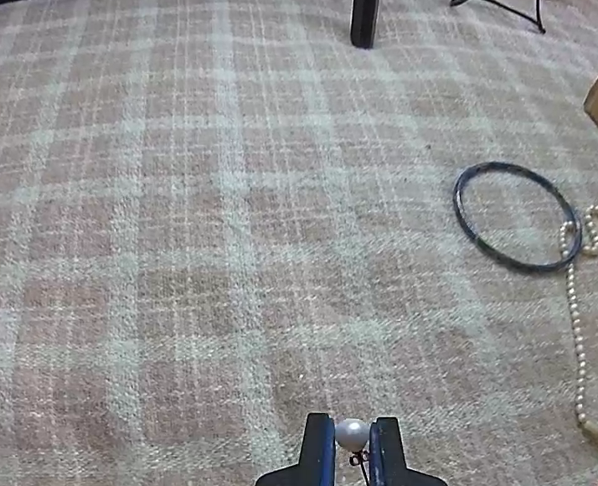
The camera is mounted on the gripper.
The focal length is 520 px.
Out of the surface at (326, 21) and the surface at (533, 374), which is closer in?
the surface at (533, 374)
How distant is the surface at (338, 12) from the surface at (326, 21) (centimeters)? Round it. Say it as you would aloud.
two centimetres
Under 8 centimetres from the camera, the surface at (541, 453)? Reply YES or NO.
NO
What distance is the surface at (373, 60) from the camera at (centimeters)? Round it. Say it as you would aloud.
thirty centimetres
Camera-to-surface at (338, 12) range (centimeters)? Round it. Say it as you would aloud.
thirty-four centimetres
